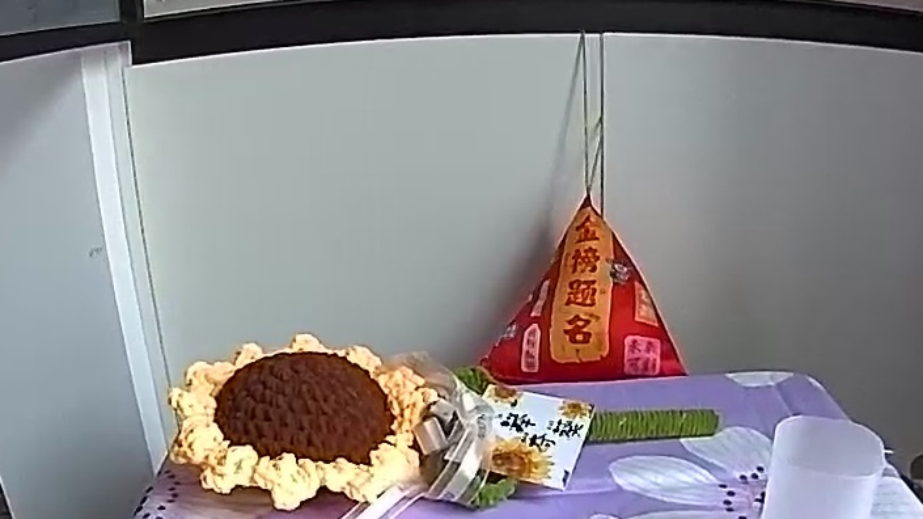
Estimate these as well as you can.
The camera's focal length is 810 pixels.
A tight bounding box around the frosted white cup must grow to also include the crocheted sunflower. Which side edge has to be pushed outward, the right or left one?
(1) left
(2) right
(1) left
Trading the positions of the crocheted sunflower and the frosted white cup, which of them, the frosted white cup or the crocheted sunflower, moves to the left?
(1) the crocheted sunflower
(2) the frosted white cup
(2) the frosted white cup
